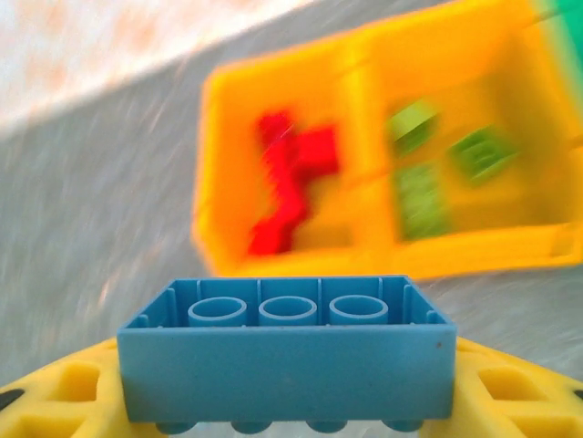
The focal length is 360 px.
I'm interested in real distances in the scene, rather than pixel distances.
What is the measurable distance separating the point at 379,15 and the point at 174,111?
0.25m

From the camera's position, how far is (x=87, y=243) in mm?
386

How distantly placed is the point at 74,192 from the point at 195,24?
0.25 meters

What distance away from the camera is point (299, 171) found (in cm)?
29.6

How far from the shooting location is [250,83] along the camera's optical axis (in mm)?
295

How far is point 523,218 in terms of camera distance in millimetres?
253

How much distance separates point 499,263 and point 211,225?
0.19 metres

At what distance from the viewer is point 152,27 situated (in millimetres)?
428

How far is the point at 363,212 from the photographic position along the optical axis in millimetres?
218

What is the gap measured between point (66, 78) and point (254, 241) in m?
0.39

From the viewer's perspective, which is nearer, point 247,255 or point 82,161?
point 247,255

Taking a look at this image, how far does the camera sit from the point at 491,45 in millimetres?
265

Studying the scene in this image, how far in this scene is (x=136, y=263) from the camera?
1.168ft

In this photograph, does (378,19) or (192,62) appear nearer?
(378,19)

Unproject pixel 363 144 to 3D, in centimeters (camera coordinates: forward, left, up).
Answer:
(22.8, -4.4, 4.6)

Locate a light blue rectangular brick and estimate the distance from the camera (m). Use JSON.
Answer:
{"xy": [287, 350], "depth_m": 0.056}

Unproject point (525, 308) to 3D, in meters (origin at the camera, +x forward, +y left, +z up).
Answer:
(0.238, -0.155, -0.062)

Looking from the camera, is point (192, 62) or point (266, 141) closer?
point (266, 141)
